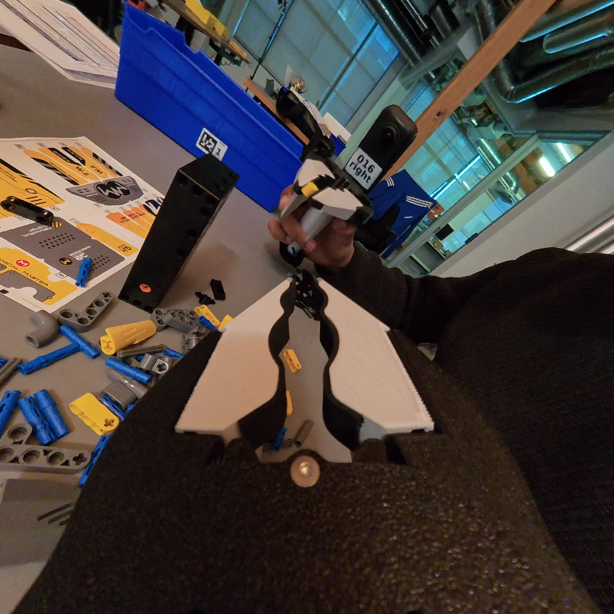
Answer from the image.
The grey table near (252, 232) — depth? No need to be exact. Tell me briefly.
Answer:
About 0.4 m from the camera.
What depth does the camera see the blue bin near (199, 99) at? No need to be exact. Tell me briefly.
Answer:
It's about 0.4 m away.
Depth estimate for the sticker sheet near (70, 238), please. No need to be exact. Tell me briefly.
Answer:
Around 0.2 m.
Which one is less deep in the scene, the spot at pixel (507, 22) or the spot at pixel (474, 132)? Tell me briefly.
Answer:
The spot at pixel (507, 22) is nearer the lens.
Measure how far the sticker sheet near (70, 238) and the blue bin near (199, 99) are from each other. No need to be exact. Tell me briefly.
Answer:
Just about 0.3 m.
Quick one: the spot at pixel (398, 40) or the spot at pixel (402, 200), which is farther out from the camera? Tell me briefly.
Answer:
The spot at pixel (398, 40) is the farther one.
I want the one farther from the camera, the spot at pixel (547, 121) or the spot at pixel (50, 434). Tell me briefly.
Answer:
Farther: the spot at pixel (547, 121)
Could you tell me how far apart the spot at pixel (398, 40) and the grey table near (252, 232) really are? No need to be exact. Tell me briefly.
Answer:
It comes to 6.5 m.
